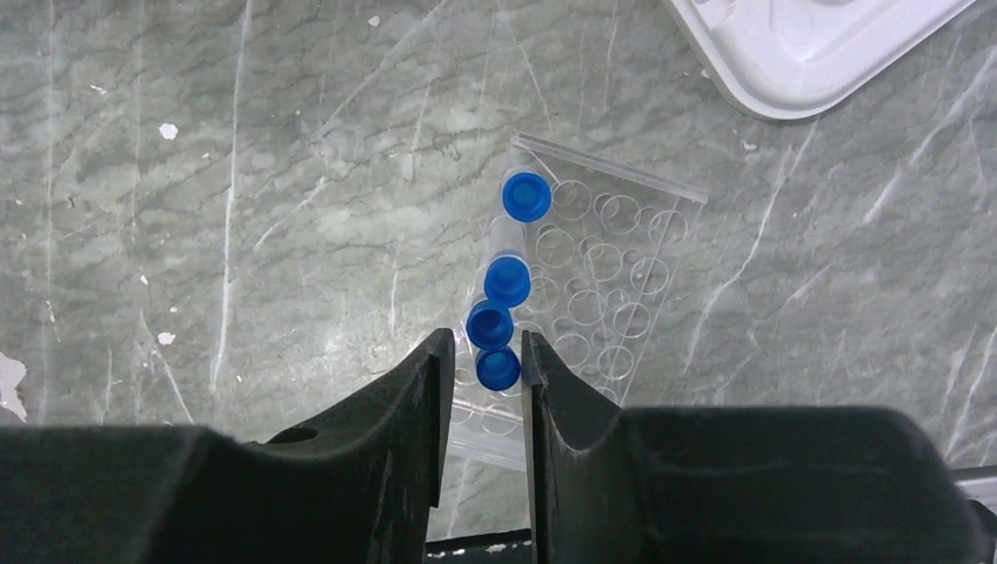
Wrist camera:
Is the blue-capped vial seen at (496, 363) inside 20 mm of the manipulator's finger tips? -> Yes
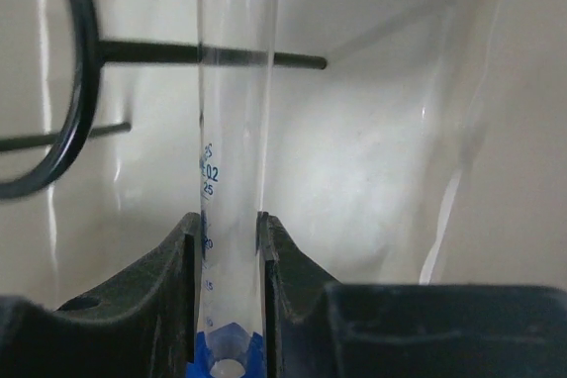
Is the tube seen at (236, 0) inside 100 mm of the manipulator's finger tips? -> Yes
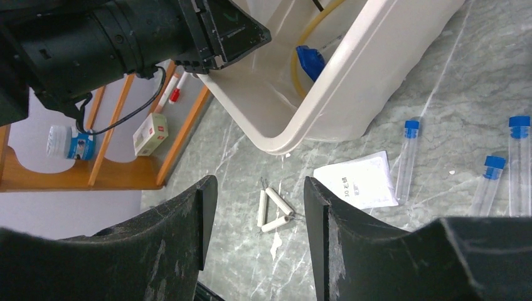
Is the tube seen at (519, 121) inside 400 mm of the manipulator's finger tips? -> Yes
